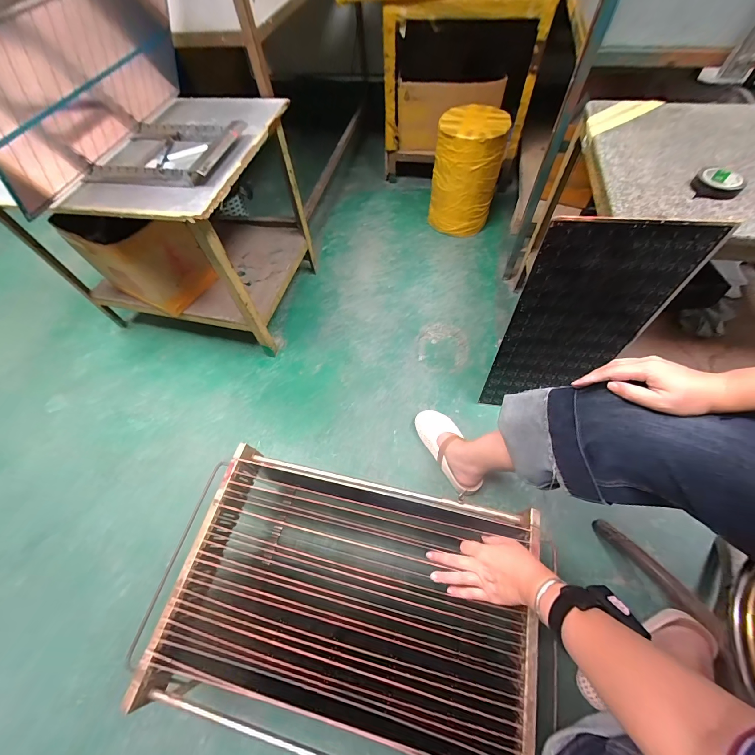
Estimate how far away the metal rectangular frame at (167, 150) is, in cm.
65.9
